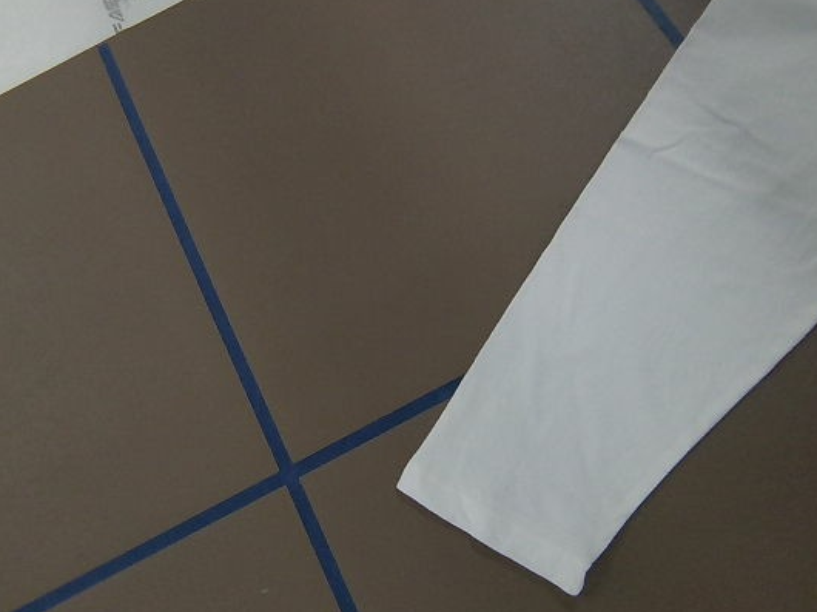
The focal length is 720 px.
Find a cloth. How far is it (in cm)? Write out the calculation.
Pixel: (708, 242)
Edge pixels: (592, 180), (812, 326)
Size in the image = √((812 − 592)² + (326 − 180)²) = 264 px
Physical size ≈ 17.3 cm
Distance from the camera = focal length × physical size ÷ size in the image = 720 × 17.3 ÷ 264 = 47.2 cm
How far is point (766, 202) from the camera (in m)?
0.498
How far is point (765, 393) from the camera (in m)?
0.463
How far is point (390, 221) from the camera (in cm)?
53.3
